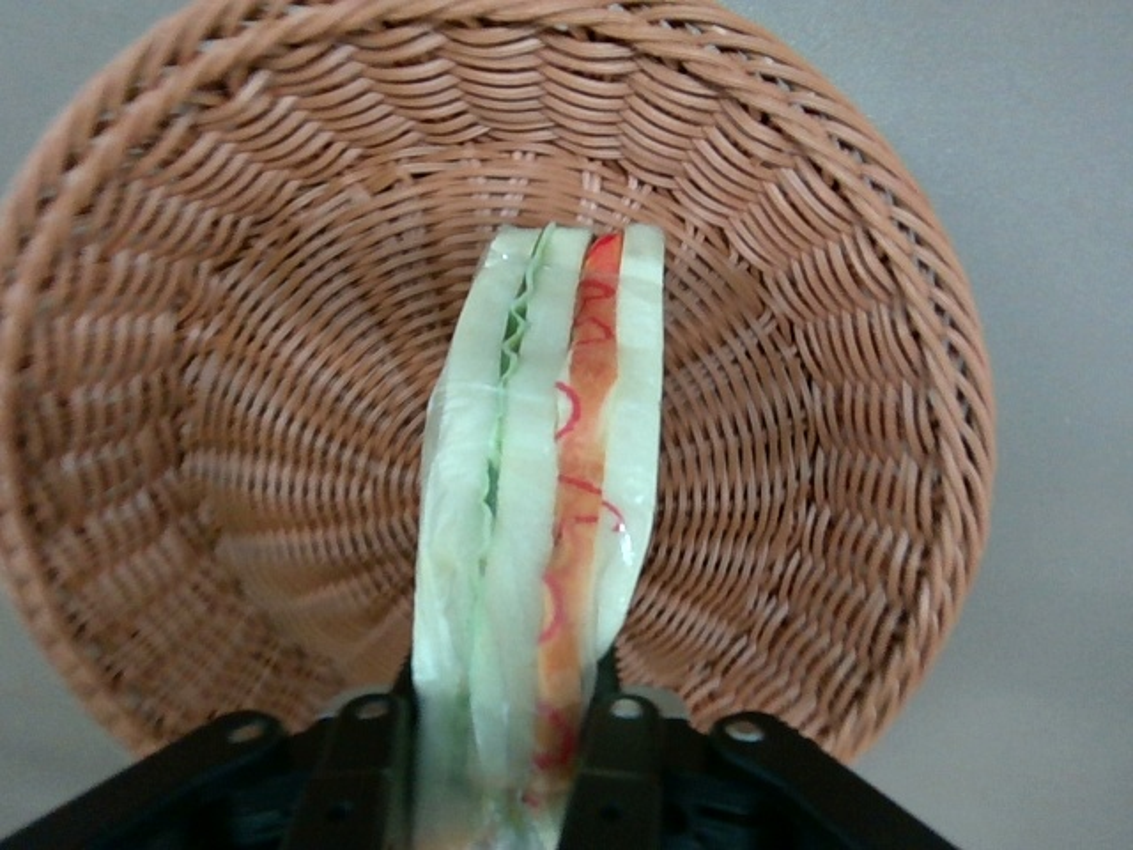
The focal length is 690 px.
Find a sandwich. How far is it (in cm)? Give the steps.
Pixel: (531, 532)
Edge pixels: (420, 531), (648, 543)
Size in the image = sqrt((648 - 420)^2 + (543 - 531)^2) = 228 px
Actual size: about 4.5 cm
Distance = focal length * actual size / size in the image = 690 * 4.5 / 228 = 13.6 cm
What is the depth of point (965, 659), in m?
0.28
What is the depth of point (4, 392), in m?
0.19
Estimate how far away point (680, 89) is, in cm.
16.6
